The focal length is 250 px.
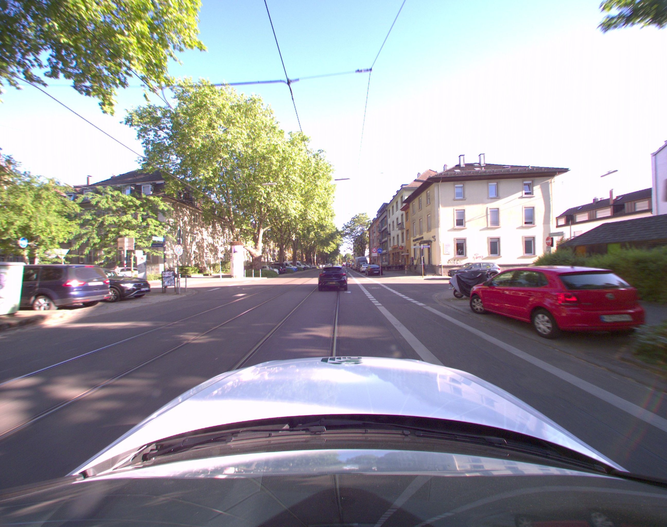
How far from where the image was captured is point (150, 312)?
29.0ft

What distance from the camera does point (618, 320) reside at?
4568mm

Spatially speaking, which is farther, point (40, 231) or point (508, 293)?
point (40, 231)

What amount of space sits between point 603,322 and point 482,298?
110 inches

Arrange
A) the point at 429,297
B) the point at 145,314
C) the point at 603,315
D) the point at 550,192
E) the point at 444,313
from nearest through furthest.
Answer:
the point at 603,315 < the point at 444,313 < the point at 145,314 < the point at 429,297 < the point at 550,192

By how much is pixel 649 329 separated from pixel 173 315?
36.6 feet

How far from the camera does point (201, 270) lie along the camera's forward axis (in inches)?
1571

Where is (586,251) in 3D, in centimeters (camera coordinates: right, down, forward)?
(1083, -43, 1086)

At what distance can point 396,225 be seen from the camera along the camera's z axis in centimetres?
4709

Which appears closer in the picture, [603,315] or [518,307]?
[603,315]

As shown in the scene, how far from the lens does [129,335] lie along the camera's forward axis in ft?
19.0

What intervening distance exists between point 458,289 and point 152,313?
1162 cm

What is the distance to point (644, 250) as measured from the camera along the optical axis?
345 inches

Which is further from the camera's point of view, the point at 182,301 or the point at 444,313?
the point at 182,301

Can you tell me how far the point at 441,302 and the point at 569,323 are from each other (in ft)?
17.4

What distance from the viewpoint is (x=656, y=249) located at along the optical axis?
7.52 m

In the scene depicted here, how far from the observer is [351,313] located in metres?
7.75

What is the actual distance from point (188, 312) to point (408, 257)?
35.6 meters

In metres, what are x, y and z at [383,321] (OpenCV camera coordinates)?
(1.19, 1.54, 6.57)

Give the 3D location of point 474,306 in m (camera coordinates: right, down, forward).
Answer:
(4.21, 1.35, 7.72)

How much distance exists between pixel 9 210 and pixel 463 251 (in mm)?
34153

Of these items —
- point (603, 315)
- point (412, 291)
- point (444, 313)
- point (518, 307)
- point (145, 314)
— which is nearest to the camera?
point (603, 315)

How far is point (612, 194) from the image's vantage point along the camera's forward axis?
3992 centimetres
